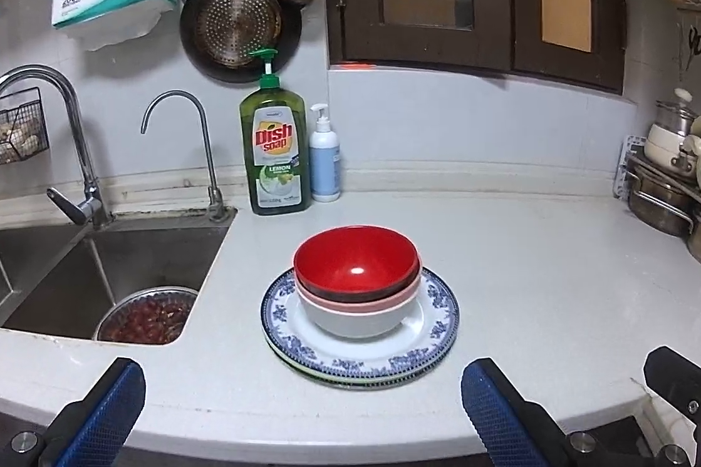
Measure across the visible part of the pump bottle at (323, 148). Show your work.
Physical span ≈ 17.8 cm
Opposite edges: (322, 103), (326, 201)
Apparent span = √((326 - 322)² + (201 - 103)²) = 98 px
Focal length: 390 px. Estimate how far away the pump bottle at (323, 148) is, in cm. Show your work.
Depth = focal length × physical span / apparent span = 390 × 17.8 / 98 = 70.8 cm
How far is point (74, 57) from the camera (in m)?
0.628
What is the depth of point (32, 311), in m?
0.517
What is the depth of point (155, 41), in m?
0.616
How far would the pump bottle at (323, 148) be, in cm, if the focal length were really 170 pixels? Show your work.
Depth = focal length × physical span / apparent span = 170 × 17.8 / 98 = 30.9 cm
